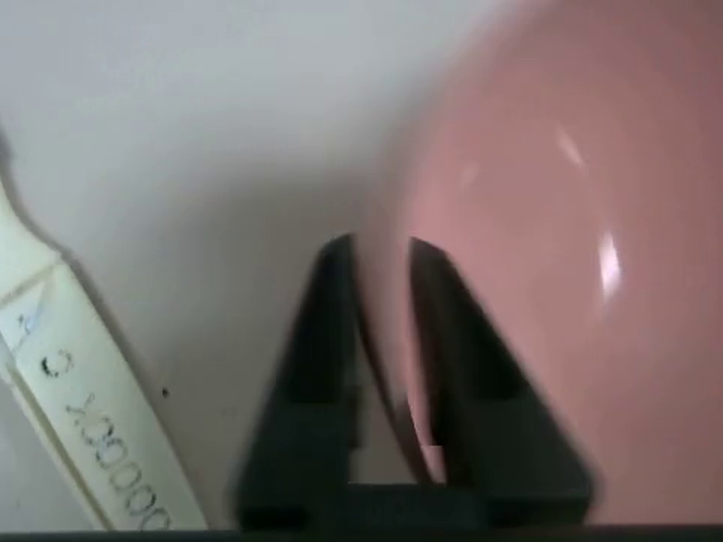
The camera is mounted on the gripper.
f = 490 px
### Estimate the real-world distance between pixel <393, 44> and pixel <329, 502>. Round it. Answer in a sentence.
It's about 21 centimetres.

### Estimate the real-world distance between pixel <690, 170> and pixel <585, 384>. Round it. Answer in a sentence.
It's about 7 centimetres.

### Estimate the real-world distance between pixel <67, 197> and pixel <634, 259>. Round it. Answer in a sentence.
It's about 18 centimetres.

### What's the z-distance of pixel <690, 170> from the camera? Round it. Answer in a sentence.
I'd estimate 15 centimetres.

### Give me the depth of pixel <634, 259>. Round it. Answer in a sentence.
Pixel <634, 259> sits about 16 centimetres away.

